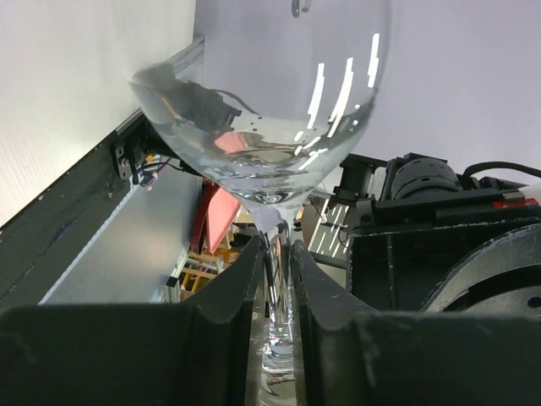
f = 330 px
Of point (417, 213) and point (518, 288), the more remote from the camera is point (417, 213).
Of point (0, 260) and point (501, 130), the more remote from the camera is point (501, 130).
Of point (129, 68) and point (6, 106), the more remote from the camera is point (129, 68).
Seen from the camera, point (2, 193) lies at a depth of 30 cm.
The real-world distance between point (0, 260) and point (417, 213) is approximately 37 cm.
